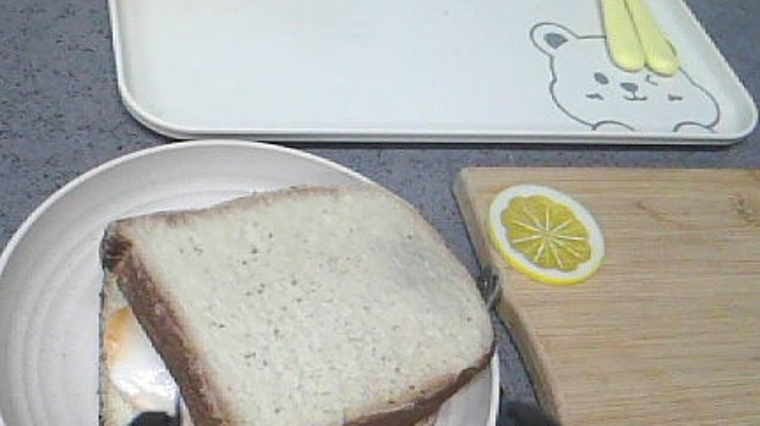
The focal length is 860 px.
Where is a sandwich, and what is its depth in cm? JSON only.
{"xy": [283, 338], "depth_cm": 30.3}
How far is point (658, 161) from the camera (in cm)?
49.6
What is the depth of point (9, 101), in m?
0.408
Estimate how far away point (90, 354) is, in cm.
33.6
